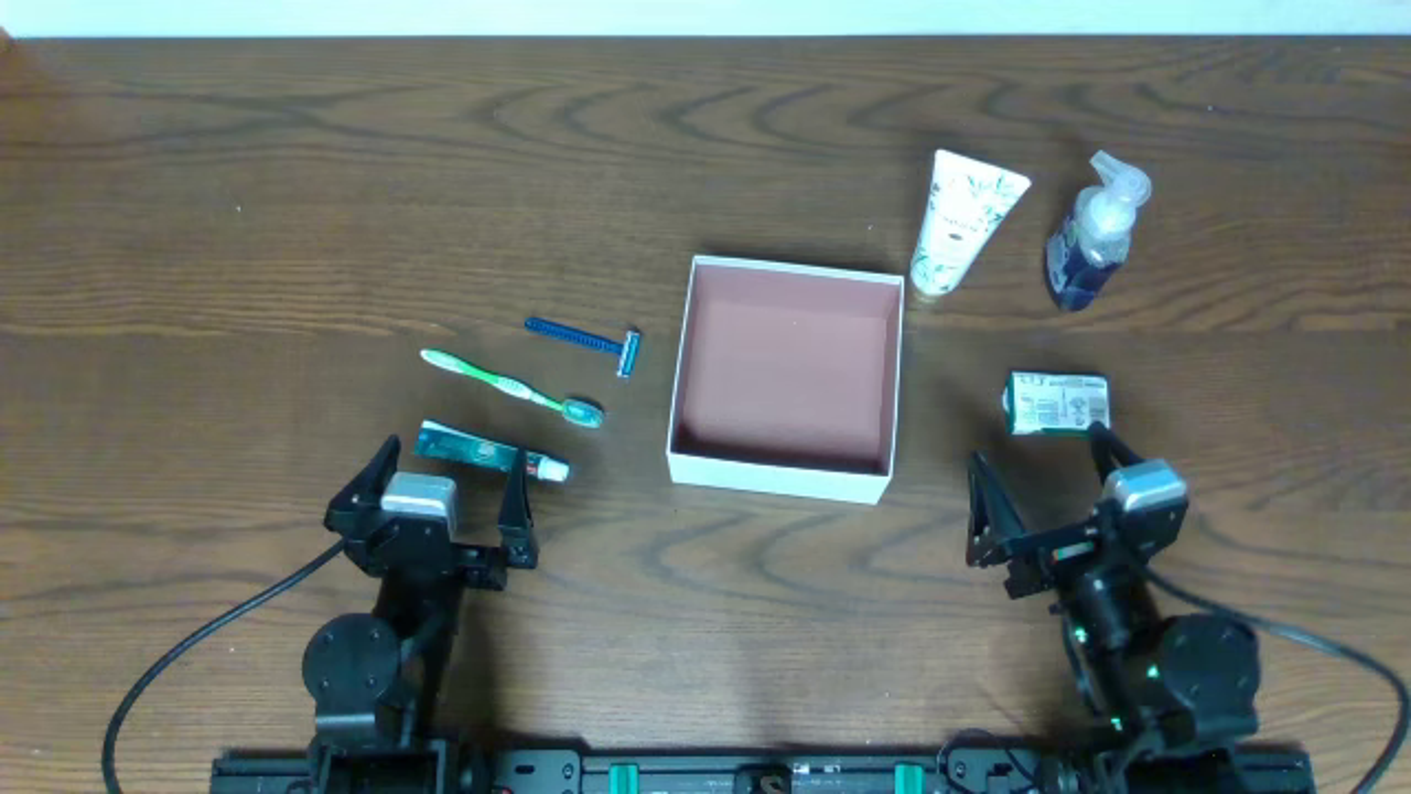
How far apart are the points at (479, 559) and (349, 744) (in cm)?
14.0
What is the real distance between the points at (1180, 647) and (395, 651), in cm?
45.0
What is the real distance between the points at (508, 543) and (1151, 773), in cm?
44.3
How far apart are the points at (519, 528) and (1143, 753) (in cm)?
42.2
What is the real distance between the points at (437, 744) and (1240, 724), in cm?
47.6
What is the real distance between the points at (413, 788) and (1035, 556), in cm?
42.1
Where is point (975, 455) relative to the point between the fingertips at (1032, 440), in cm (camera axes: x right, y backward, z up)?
-4.6, 1.8, -1.0
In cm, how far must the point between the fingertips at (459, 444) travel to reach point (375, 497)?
7.3
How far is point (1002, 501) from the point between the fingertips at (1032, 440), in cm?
7.5
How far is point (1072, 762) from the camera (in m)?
0.709
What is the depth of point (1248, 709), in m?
0.549
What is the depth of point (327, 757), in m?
0.645
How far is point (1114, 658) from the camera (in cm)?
63.9
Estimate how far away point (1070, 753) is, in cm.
71.1
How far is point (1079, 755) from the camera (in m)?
0.696
